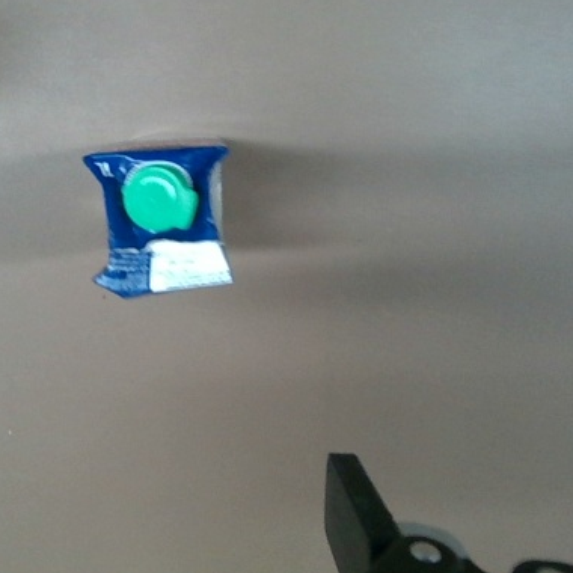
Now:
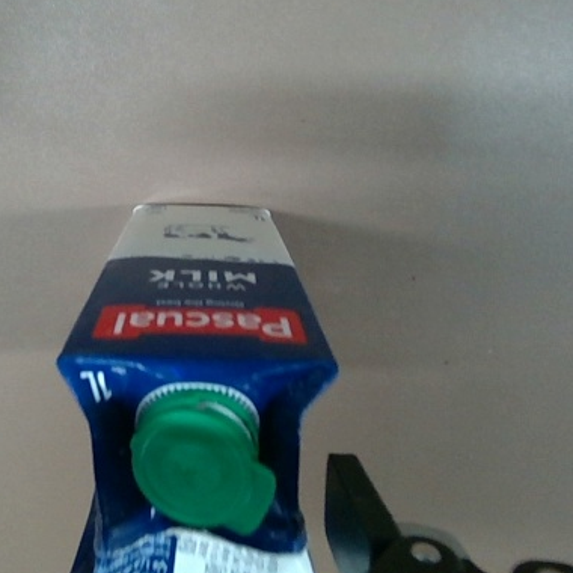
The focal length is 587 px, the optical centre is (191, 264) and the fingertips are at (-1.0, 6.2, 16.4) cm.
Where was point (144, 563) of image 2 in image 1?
[134, 266]
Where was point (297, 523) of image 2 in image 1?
[213, 226]
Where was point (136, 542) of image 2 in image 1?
[129, 248]
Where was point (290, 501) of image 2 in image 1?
[208, 213]
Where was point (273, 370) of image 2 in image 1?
[195, 153]
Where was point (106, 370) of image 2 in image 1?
[108, 161]
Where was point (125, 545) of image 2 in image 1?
[124, 248]
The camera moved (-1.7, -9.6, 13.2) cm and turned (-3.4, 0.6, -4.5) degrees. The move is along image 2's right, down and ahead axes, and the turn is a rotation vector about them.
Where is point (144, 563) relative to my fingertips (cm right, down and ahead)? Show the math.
Same point in image 1: (134, 266)
Lens distortion: small
Without the rotation = (134, 266) rotated by (3.4, -0.6, 4.5) degrees = (129, 226)
Shift in y = 226 - 563 = -337 px
Pixels from centre = 226 - 264 = -38 px
Depth = (focal length × move down - pixels from centre × move ahead) / shift = (587 × (-9.6) - (-38) × 13.2) / (-337) = (-5635.2 - (-501.6)) / (-337) = -5133.6 / (-337) = 15.2 cm
Right of the camera = (x - centre x) × depth / focal length = (144 - 191) × 15.2 / 587 = -1.2 cm
Down from the camera = (y - centre y) × depth / focal length = (563 - 264) × 15.2 / 587 = 7.7 cm
Offset = (right, down, depth) - fingertips = (-1.2, 7.7, 15.2) - (-1.0, 6.2, 16.4) = (-0.2, 1.5, -1.2) cm
Between the fingers? maybe
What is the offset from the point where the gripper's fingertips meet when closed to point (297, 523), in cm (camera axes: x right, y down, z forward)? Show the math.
Same point in image 1: (213, 226)
Lens distortion: small
Without the rotation = (213, 226) rotated by (3.4, -0.6, 4.5) degrees = (211, 193)
Shift in y = 193 - 523 = -330 px
Pixels from centre = 193 - 264 = -71 px
Depth = (focal length × move down - pixels from centre × move ahead) / shift = (587 × (-9.6) - (-71) × 13.2) / (-330) = (-5635.2 - (-937.2)) / (-330) = -4698 / (-330) = 14.2 cm
Right of the camera = (x - centre x) × depth / focal length = (297 - 191) × 14.2 / 587 = 2.6 cm
Down from the camera = (y - centre y) × depth / focal length = (523 - 264) × 14.2 / 587 = 6.3 cm
Offset = (right, down, depth) - fingertips = (2.6, 6.3, 14.2) - (-1.0, 6.2, 16.4) = (3.6, 0.1, -2.2) cm
Between the fingers? maybe
